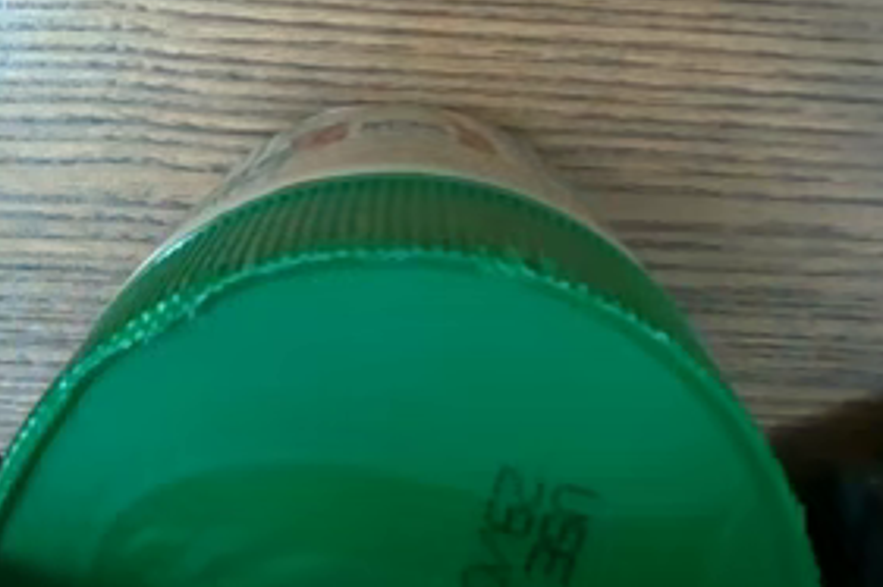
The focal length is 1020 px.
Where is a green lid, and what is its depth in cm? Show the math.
Pixel: (394, 488)
Edges: (17, 442), (762, 442)
Size in the image = 762 − 17 = 745 px
Physical size ≈ 5.5 cm
Distance = focal length × physical size / size in the image = 1020 × 5.5 / 745 = 7.5 cm
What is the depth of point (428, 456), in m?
0.075
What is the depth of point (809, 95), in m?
0.156
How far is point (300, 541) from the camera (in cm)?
7.5
